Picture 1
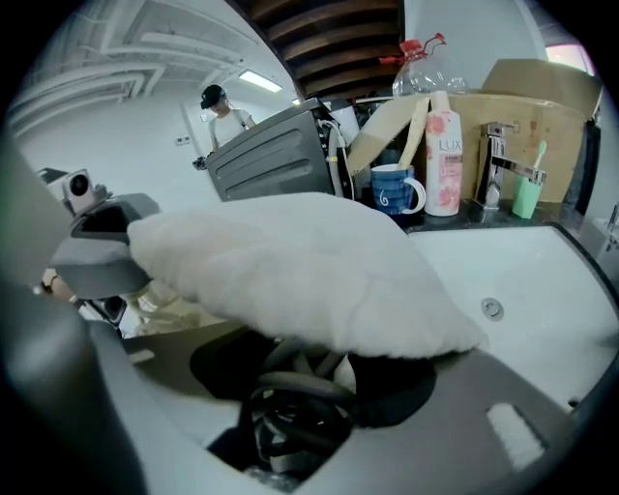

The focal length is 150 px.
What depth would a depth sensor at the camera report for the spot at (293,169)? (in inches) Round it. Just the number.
17
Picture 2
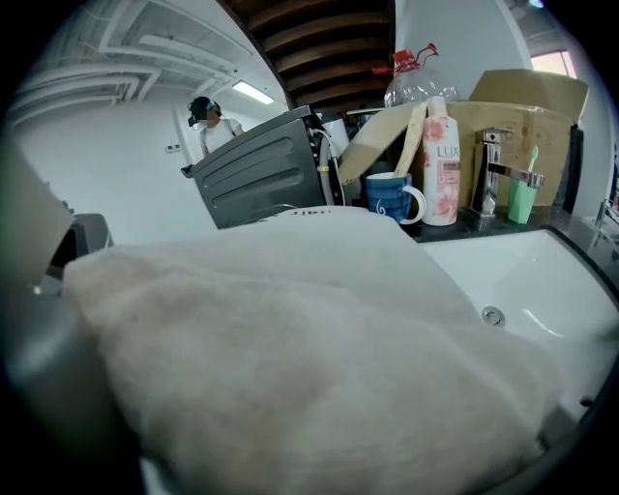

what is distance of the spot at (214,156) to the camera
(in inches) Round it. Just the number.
17
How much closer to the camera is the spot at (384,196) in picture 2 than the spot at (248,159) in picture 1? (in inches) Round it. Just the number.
10
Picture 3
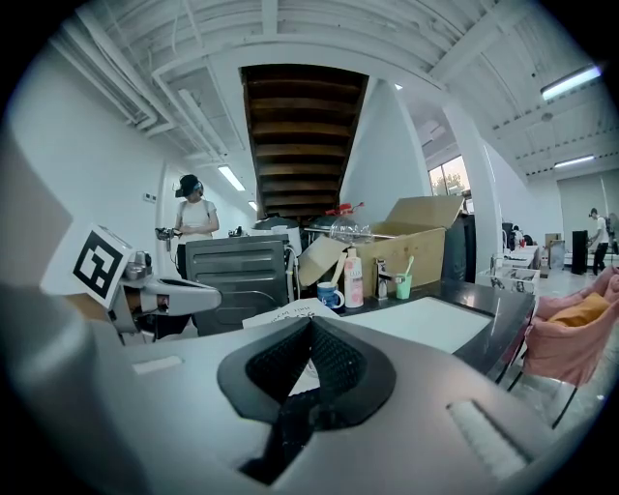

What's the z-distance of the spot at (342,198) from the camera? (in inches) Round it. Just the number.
89
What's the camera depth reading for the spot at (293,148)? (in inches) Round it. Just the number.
63
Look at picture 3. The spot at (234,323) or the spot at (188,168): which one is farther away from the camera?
spot at (188,168)
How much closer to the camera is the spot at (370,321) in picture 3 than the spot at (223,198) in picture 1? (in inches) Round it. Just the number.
7
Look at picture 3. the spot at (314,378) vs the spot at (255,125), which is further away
spot at (255,125)
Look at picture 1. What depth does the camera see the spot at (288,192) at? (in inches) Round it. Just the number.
19
